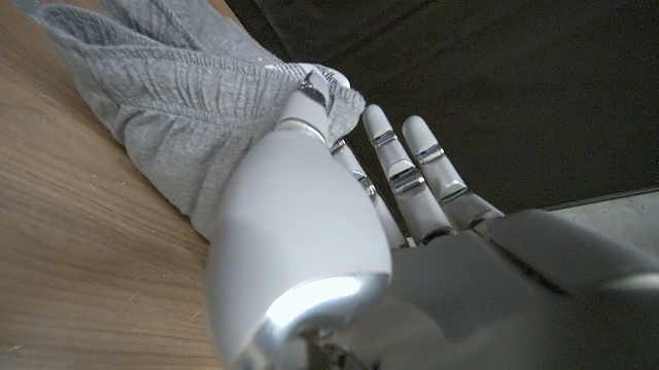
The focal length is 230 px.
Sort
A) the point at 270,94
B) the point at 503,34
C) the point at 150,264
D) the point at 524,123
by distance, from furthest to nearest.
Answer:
1. the point at 524,123
2. the point at 503,34
3. the point at 150,264
4. the point at 270,94

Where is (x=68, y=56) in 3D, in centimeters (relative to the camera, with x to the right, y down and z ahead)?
(-18.7, -9.2, 16.3)

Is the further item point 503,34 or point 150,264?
point 503,34

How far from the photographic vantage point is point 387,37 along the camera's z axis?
40.8cm

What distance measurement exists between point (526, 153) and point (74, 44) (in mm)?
797

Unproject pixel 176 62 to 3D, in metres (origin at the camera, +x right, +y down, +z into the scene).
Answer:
(-0.103, -0.082, 0.152)

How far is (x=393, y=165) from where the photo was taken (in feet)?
0.41

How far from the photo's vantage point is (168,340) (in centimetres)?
23.0

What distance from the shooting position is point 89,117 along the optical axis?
217 millimetres

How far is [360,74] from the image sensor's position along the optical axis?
46.4 centimetres

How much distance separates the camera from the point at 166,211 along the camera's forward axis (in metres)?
0.25

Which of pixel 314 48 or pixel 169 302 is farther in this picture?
pixel 314 48

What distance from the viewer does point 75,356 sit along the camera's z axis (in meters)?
0.18

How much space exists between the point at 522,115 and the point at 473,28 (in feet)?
0.77

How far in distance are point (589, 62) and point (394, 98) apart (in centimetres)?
33.4

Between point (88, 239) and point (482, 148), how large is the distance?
2.372ft

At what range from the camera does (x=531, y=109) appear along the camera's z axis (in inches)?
19.17

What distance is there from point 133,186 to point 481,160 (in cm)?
71.8

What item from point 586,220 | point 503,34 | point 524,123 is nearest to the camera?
point 503,34

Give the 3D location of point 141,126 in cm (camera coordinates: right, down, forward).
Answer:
(-14.6, -4.9, 17.6)

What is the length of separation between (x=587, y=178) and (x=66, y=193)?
103.6 centimetres

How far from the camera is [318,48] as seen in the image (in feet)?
1.44

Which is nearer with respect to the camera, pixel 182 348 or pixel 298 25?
pixel 182 348
